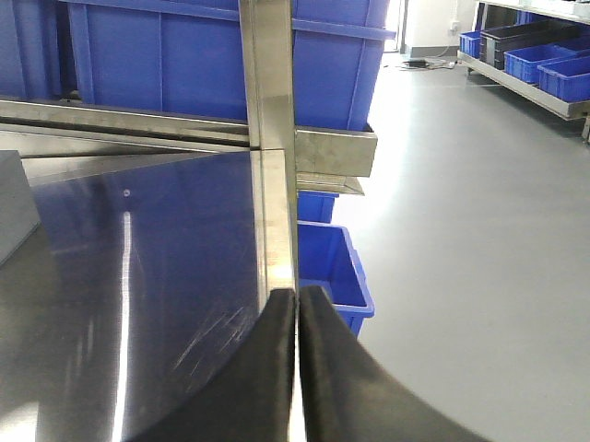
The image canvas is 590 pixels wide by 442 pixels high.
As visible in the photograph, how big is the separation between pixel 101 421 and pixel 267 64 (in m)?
0.459

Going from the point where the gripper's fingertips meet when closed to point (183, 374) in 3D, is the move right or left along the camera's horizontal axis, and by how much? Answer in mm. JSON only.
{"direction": "left", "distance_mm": 71}

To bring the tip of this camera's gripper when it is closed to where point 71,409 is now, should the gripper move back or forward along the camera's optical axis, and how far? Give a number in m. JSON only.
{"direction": "forward", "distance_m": 0.150}

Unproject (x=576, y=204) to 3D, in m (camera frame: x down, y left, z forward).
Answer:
(-0.006, -1.314, 2.154)

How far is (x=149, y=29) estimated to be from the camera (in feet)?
2.165

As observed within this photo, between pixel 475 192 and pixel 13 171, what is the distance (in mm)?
2184

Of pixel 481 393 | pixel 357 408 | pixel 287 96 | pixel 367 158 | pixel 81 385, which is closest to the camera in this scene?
pixel 357 408

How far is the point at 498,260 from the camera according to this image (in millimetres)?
1767

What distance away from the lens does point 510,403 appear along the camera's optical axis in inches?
46.78

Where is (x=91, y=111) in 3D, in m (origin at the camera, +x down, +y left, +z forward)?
(-0.135, 0.290, 0.656)

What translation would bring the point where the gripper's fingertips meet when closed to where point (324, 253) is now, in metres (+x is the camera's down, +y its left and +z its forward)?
(0.103, -0.081, 1.155)

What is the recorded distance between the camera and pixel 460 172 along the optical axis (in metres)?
2.499

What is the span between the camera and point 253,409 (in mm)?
66

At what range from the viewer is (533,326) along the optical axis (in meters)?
1.441

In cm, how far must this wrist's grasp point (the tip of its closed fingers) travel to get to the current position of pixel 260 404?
5.4

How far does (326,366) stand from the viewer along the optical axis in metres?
0.079

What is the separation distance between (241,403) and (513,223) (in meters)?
2.173

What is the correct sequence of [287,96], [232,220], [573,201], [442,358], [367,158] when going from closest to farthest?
[232,220]
[287,96]
[367,158]
[442,358]
[573,201]

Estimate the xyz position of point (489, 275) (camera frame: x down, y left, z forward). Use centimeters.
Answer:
(25.5, -70.7, 167.8)

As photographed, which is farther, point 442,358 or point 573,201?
point 573,201

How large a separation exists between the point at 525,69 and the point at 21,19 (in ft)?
11.017

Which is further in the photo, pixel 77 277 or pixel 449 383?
pixel 449 383

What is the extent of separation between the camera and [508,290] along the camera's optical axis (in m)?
1.601

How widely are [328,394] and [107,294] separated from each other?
33.8cm

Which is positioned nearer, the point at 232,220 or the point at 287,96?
the point at 232,220

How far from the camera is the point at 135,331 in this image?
329mm

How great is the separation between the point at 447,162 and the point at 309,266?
64.16 inches
